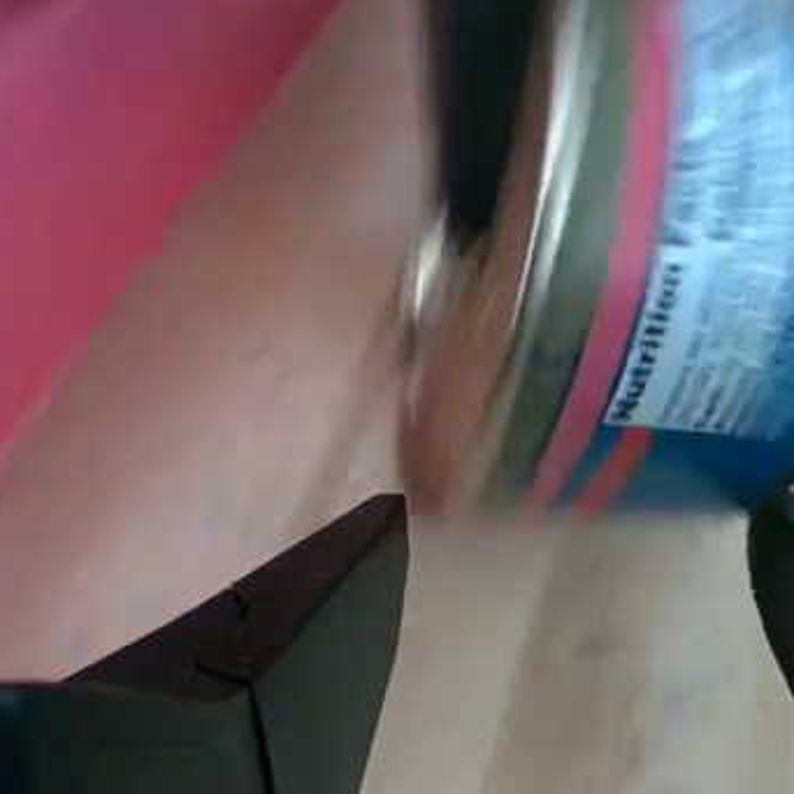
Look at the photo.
For pointing at the blue-and-red labelled metal can at [683, 263], the required shift in the wrist image is up.
Measured sideways from the fingers, the position of the blue-and-red labelled metal can at [683, 263] is 0.009 m right.
